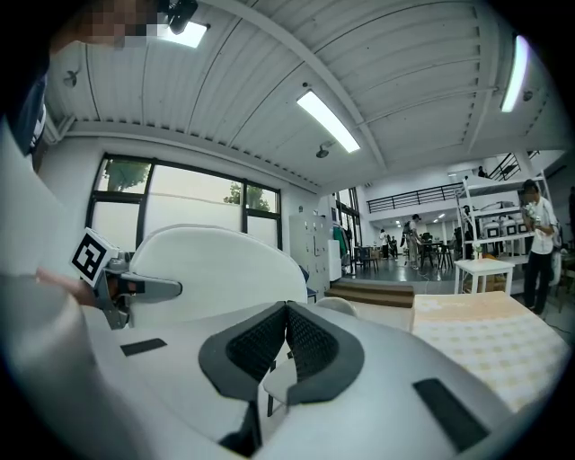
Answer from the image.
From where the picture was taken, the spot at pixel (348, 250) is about 3.8 m away.
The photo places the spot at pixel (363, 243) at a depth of 4.7 m.
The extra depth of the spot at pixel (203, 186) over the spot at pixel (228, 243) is 1.8 m.
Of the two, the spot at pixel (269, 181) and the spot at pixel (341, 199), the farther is the spot at pixel (341, 199).
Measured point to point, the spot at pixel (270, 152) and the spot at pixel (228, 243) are 2.5 m apart.
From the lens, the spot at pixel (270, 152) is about 2.2 m away.
